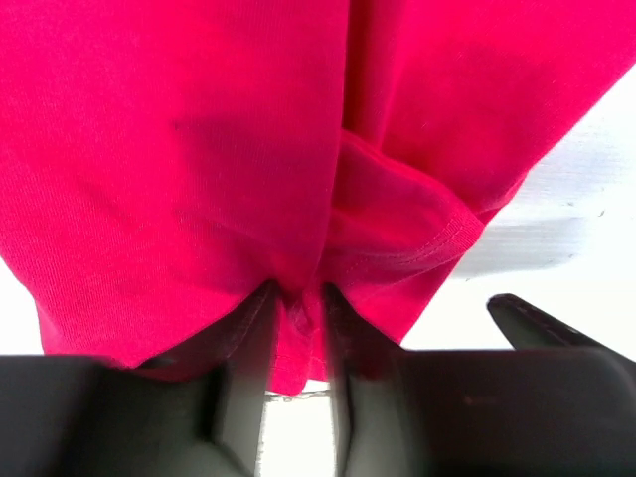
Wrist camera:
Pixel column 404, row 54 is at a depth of 10 cm.
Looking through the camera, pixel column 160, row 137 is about 10 cm away.
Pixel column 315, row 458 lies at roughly 34 cm from the camera.
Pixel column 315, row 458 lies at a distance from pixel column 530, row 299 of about 24 cm.
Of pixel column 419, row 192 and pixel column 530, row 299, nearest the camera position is pixel column 419, row 192.
